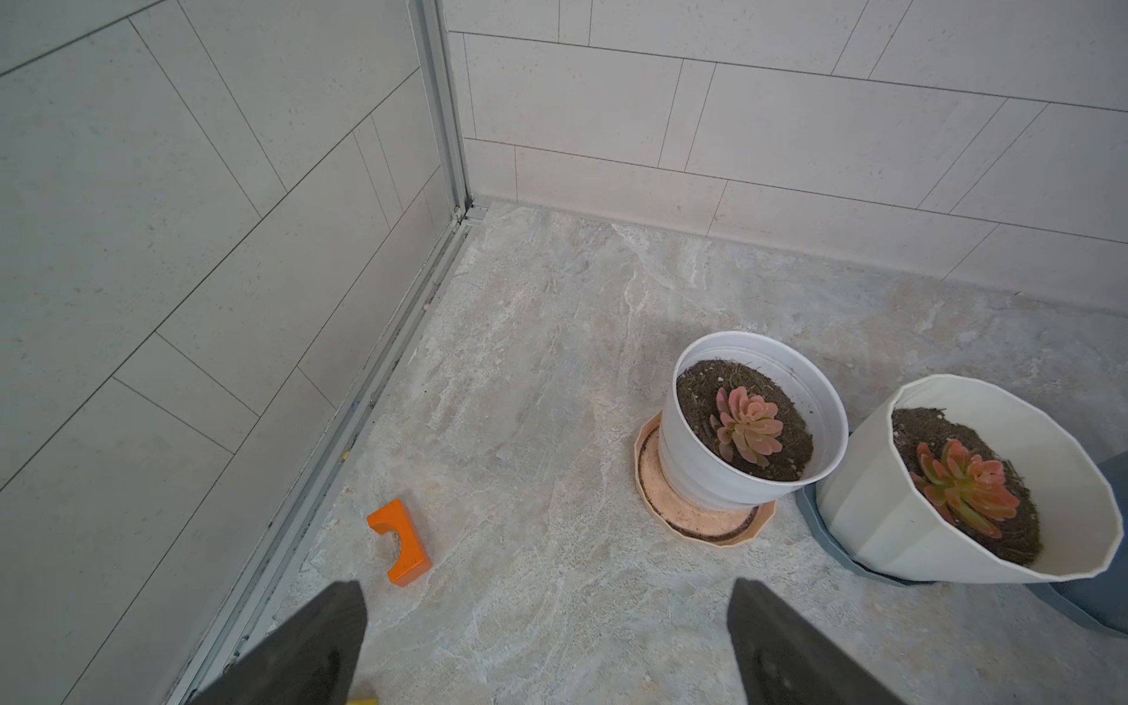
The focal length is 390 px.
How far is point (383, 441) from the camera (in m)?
0.407
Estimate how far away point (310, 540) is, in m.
0.358
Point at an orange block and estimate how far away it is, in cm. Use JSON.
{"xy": [393, 517], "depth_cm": 33.8}
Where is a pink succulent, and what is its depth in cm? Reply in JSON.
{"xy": [746, 427], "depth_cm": 31.2}
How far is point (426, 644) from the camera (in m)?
0.318
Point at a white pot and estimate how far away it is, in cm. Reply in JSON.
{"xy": [883, 520], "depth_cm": 29.3}
